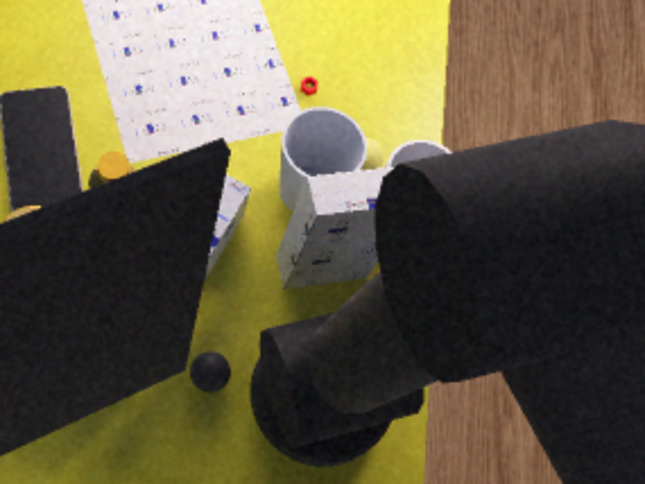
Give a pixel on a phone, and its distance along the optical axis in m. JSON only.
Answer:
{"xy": [39, 145], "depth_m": 0.908}

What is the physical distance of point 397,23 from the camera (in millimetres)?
1079

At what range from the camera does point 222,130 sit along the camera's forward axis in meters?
0.970

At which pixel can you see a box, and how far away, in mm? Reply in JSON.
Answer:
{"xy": [331, 229], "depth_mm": 780}

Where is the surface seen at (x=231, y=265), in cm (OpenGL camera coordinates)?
(-9.7, -2.5, -90.7)

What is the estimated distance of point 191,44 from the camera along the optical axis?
100.8cm

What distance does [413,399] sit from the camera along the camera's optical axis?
762 mm

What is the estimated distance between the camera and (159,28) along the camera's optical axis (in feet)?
3.308

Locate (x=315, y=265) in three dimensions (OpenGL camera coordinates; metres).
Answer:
(-0.008, -0.023, -0.860)

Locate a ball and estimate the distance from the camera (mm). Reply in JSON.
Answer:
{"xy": [209, 372], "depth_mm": 817}

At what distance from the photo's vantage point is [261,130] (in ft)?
3.215

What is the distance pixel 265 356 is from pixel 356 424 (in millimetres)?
103

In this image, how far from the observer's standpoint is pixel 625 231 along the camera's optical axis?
1.284 feet

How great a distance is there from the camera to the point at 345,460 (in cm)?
81.9
